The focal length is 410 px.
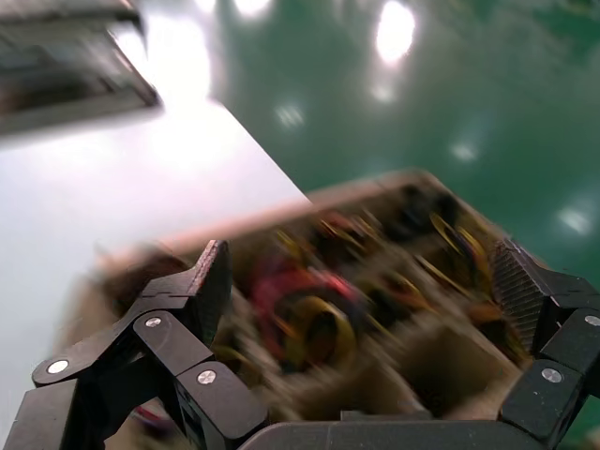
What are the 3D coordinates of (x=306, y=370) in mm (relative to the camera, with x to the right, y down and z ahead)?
(6, 121, 339)

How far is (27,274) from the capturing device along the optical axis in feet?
2.32

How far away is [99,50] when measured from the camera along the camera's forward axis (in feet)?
5.98

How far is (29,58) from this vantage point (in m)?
1.83

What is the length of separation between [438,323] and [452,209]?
5.67 inches

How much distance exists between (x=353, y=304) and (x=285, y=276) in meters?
0.07

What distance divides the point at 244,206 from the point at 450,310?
0.55 meters

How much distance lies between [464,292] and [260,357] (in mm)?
212

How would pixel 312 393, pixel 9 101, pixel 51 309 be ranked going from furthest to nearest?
pixel 9 101
pixel 51 309
pixel 312 393

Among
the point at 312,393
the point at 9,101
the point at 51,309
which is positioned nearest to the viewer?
the point at 312,393

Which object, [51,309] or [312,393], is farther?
[51,309]

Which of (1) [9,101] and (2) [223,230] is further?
(1) [9,101]

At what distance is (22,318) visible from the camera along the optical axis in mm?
648

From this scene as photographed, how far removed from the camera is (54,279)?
701 mm

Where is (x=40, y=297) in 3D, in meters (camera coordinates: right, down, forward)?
(-0.409, 0.115, 0.676)

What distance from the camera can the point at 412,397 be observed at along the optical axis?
1.038ft

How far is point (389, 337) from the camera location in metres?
0.36

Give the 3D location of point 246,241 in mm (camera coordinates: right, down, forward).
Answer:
(-54, 17, 421)

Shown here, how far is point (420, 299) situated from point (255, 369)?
0.17 m

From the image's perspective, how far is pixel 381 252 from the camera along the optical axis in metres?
0.42

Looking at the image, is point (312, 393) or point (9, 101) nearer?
point (312, 393)

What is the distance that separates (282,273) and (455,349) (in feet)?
0.60

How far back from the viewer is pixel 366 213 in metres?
0.47
